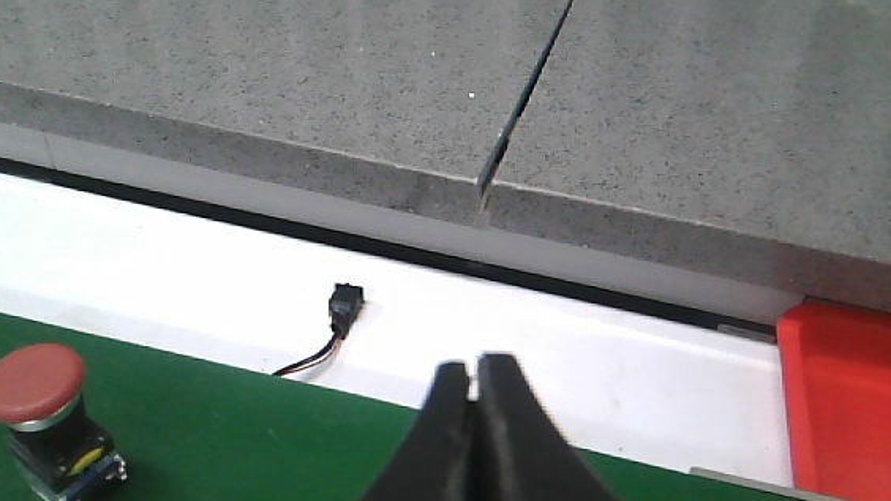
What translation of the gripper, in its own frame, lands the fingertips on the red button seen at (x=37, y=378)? left by 172 millimetres, down by 99 millimetres and forward by 164 millimetres
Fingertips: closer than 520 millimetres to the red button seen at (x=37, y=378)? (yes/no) yes
